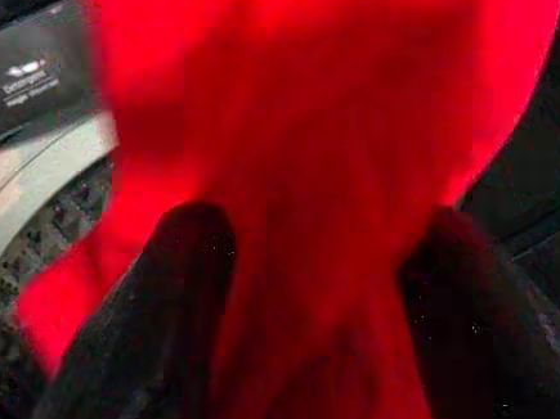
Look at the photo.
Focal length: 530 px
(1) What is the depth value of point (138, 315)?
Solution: Somewhere near 6.6 cm.
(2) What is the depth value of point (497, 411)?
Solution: Somewhere near 6.5 cm.
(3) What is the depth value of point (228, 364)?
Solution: Somewhere near 9.1 cm.
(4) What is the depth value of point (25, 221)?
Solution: Somewhere near 45.0 cm.
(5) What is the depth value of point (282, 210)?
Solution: Somewhere near 9.5 cm.
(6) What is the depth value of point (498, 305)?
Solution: Somewhere near 6.8 cm.
